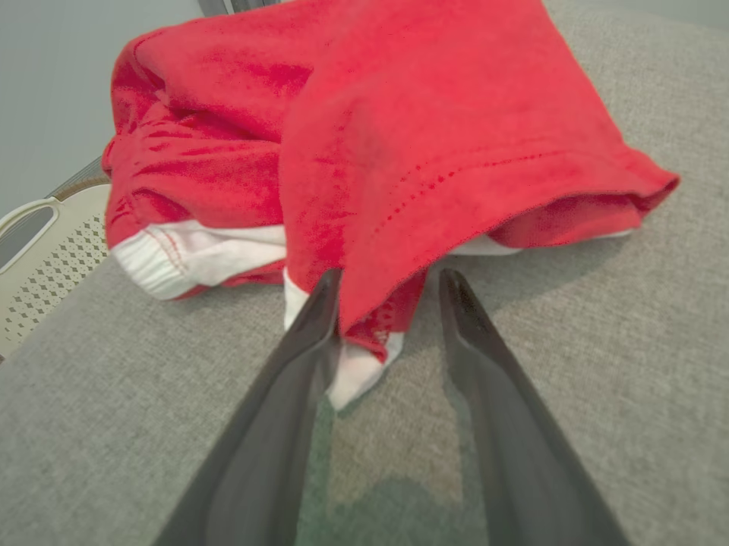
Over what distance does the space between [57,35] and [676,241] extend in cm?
69.5

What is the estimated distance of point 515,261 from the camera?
0.119 m

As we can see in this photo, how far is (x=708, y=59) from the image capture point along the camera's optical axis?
175 mm

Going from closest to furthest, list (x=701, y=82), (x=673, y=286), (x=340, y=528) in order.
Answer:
(x=340, y=528) < (x=673, y=286) < (x=701, y=82)

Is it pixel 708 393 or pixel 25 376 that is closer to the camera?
pixel 708 393

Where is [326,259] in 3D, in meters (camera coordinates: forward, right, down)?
(0.111, -0.011, -0.004)

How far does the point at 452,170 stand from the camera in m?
0.078

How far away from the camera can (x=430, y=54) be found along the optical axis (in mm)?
101

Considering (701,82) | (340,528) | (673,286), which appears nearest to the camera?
(340,528)

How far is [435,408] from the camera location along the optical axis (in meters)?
0.098

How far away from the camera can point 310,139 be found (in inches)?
4.02

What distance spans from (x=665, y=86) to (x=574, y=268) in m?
0.128

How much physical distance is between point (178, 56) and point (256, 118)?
0.039 metres

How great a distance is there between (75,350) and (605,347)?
16.6 cm

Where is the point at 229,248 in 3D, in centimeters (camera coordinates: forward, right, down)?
(12.3, -4.4, -0.8)

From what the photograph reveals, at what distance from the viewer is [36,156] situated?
521 millimetres

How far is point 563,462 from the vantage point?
5.9 centimetres

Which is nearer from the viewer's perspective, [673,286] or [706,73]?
[673,286]

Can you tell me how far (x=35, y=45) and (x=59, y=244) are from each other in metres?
0.260

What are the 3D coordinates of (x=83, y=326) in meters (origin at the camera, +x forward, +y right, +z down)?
(0.131, -0.098, 0.019)

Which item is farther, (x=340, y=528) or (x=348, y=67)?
(x=348, y=67)

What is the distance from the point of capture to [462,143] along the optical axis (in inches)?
3.24

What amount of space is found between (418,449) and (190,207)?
0.099 metres
